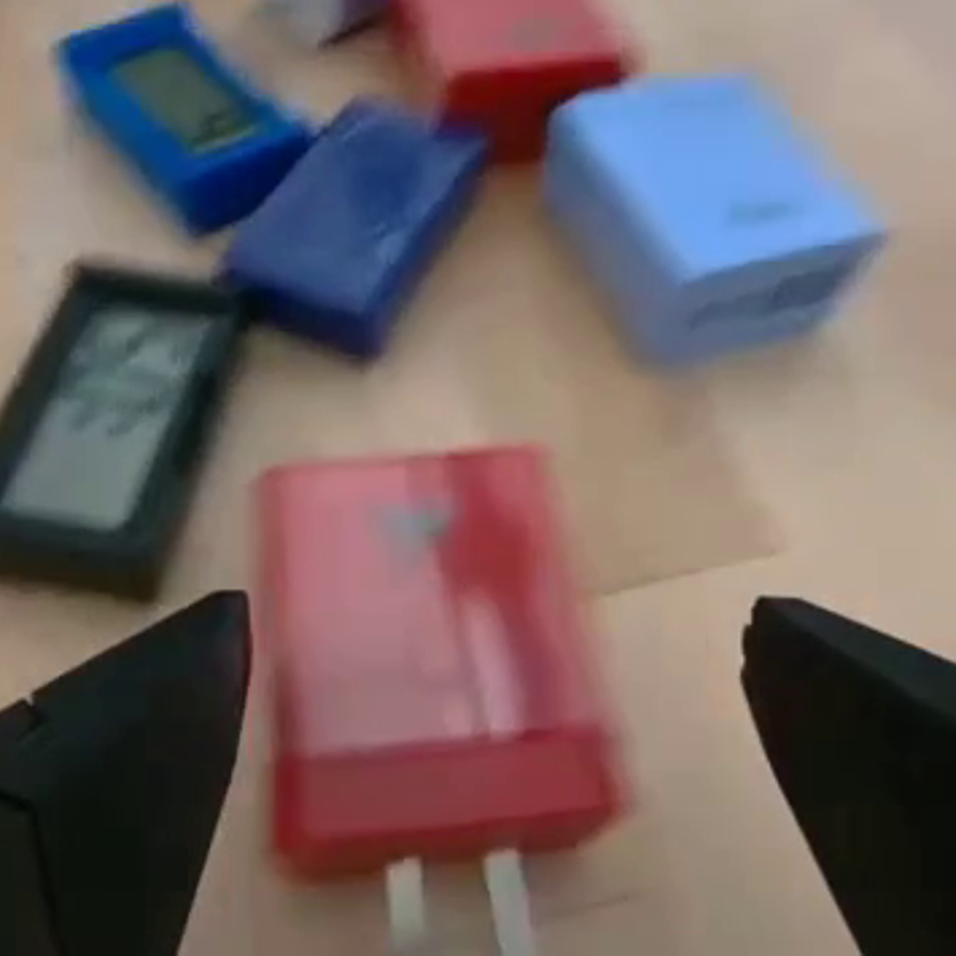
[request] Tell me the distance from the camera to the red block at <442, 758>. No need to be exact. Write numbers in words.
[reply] Eleven centimetres
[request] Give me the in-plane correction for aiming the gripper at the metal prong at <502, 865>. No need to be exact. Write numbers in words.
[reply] Right: zero centimetres / down: five centimetres
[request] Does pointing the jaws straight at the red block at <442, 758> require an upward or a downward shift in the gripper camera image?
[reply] Down
